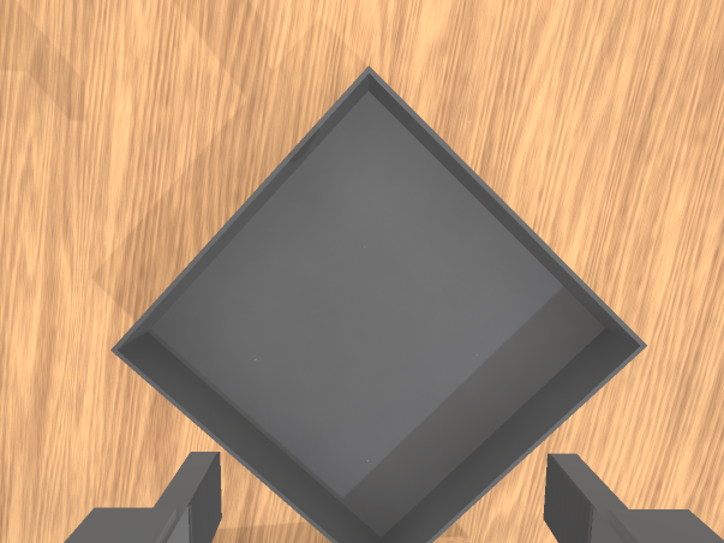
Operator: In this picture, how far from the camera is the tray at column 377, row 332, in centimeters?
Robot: 27.2 centimeters or so.
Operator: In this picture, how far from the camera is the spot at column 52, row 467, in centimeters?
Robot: 28.8 centimeters or so.
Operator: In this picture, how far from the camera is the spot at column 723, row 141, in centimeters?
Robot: 25.9 centimeters or so.
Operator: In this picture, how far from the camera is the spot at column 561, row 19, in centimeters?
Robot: 25.0 centimeters or so.
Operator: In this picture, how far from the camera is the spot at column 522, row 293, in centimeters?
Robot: 26.8 centimeters or so.
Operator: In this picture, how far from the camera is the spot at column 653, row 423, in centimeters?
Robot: 28.2 centimeters or so.
